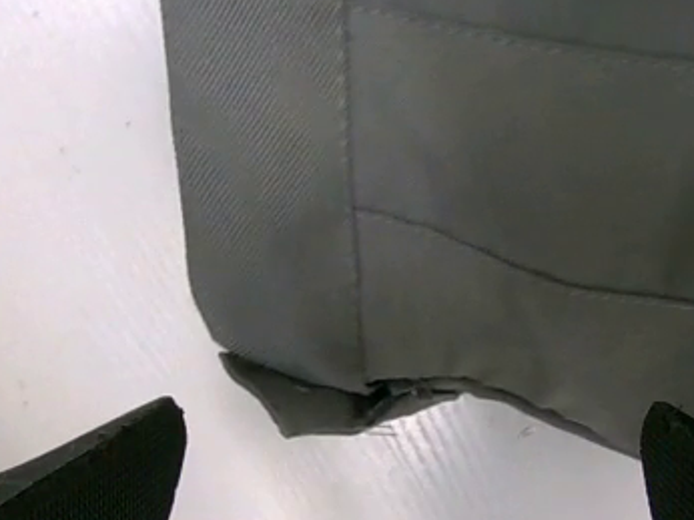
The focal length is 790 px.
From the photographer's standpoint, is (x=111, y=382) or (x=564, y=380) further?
(x=111, y=382)

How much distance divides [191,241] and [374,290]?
0.049m

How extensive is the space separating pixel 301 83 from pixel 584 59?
61mm

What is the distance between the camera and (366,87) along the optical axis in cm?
17.4

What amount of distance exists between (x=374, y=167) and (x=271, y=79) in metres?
0.029

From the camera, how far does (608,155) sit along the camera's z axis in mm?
164

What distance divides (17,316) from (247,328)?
0.071 m

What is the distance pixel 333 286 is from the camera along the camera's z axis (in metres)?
0.197

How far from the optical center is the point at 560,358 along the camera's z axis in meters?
0.189

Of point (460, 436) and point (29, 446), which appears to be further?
point (29, 446)

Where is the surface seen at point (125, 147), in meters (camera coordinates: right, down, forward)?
(-0.053, -0.027, 0.201)

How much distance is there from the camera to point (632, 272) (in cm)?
17.4

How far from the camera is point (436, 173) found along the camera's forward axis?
0.178m

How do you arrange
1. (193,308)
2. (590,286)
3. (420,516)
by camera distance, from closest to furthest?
(590,286) → (193,308) → (420,516)

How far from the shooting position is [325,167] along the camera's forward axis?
185 millimetres

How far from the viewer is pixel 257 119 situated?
0.604 ft

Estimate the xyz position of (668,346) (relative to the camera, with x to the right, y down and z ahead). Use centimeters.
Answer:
(7.6, 2.0, 17.8)

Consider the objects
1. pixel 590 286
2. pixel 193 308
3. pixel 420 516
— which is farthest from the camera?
pixel 420 516

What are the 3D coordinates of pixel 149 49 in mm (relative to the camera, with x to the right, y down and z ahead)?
(-44, -47, 188)

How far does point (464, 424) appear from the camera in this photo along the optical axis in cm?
22.3

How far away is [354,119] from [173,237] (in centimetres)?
6.2

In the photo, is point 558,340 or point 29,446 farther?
point 29,446

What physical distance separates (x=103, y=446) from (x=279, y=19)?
3.84 inches
